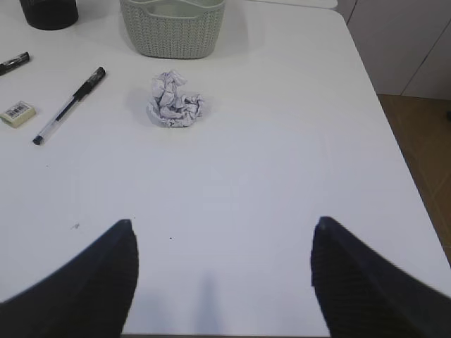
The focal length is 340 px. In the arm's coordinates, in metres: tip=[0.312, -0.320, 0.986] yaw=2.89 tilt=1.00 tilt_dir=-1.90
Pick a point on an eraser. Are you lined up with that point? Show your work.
Eraser: pixel (21, 112)
Going straight down, the gripper lands at: (190, 319)
Offset right in the image: about -0.211 m
Offset up in the image: about 0.231 m
Image right, in the arm's axes = (cos(yaw), sin(yaw)) = (cos(2.89), sin(2.89)) = (-0.969, 0.249)
Image up, in the arm's axes = (-sin(yaw), cos(yaw)) = (-0.249, -0.969)
Move = offset right * image right + offset up * image up = -0.211 * (-0.969, 0.249) + 0.231 * (-0.249, -0.969) = (0.147, -0.276) m
Goal = tip + move = (0.312, -0.320) + (0.147, -0.276) = (0.459, -0.596) m
Distance to move = sqrt(0.147^2 + (-0.276)^2) = 0.313 m
Lined up (within 0.02 m)? 0.313 >= 0.02, so no
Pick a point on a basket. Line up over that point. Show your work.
Basket: pixel (165, 28)
Going straight down, the gripper lands at: (190, 319)
Offset right in the image: about -0.050 m
Offset up in the image: about 0.365 m
Image right, in the arm's axes = (cos(yaw), sin(yaw)) = (cos(2.89), sin(2.89)) = (-0.969, 0.249)
Image up, in the arm's axes = (-sin(yaw), cos(yaw)) = (-0.249, -0.969)
Move = offset right * image right + offset up * image up = -0.050 * (-0.969, 0.249) + 0.365 * (-0.249, -0.969) = (-0.042, -0.366) m
Goal = tip + move = (0.312, -0.320) + (-0.042, -0.366) = (0.270, -0.686) m
Distance to move = sqrt((-0.042)^2 + (-0.366)^2) = 0.368 m
Lined up to begin with (within 0.02 m)? 0.368 >= 0.02, so no
